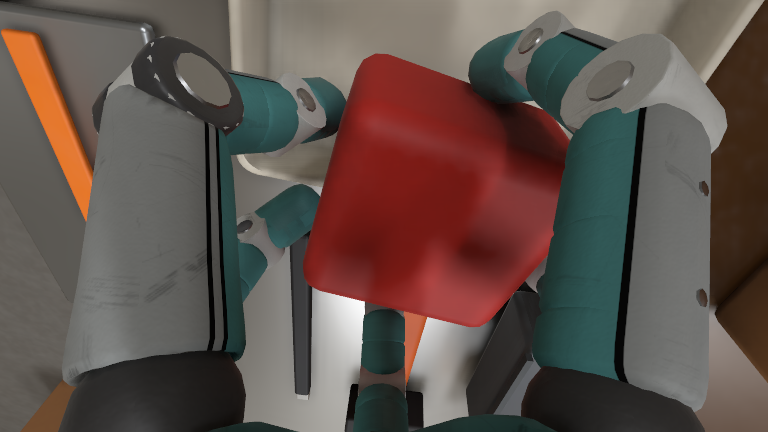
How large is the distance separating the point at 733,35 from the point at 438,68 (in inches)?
4.21

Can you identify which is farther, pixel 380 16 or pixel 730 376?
pixel 730 376

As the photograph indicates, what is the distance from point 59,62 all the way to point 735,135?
0.34 metres

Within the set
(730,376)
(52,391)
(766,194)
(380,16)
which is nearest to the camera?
(380,16)

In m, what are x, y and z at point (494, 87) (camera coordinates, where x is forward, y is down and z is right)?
(0.101, -0.035, 0.030)

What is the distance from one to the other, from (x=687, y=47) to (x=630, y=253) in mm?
152

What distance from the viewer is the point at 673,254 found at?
0.04 metres

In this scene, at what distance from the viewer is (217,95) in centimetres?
6.4

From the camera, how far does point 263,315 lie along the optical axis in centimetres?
30.2

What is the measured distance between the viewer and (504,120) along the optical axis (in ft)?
0.33

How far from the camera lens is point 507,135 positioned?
0.09 metres

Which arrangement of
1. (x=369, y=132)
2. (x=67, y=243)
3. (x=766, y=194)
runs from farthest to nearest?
(x=67, y=243), (x=766, y=194), (x=369, y=132)

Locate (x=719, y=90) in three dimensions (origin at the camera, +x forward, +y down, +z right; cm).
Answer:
(17.7, -6.0, 16.1)

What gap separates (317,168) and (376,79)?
0.304 ft

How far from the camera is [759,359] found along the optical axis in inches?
8.87

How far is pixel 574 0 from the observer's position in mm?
156

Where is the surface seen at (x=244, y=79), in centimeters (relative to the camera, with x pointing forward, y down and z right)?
(7.6, -2.8, -2.9)

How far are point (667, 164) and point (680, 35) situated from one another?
14.8 cm

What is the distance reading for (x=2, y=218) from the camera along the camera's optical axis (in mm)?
1417

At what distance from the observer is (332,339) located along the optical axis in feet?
1.03

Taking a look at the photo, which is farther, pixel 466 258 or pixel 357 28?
pixel 357 28

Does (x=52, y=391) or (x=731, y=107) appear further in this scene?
(x=52, y=391)
